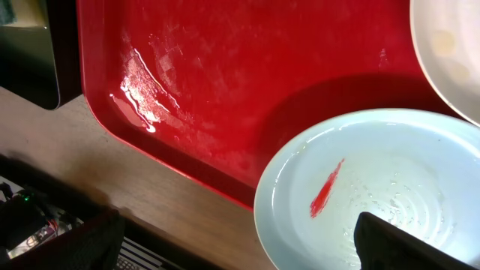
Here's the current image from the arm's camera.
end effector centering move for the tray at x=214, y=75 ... 2 cm to the left, 3 cm up.
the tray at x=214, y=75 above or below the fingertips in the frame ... Above.
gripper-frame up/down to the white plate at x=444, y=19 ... 7 cm up.
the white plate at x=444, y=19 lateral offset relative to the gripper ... 11 cm to the right.
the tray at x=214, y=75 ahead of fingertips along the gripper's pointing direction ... 13 cm.
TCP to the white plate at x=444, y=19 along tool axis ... 7 cm.
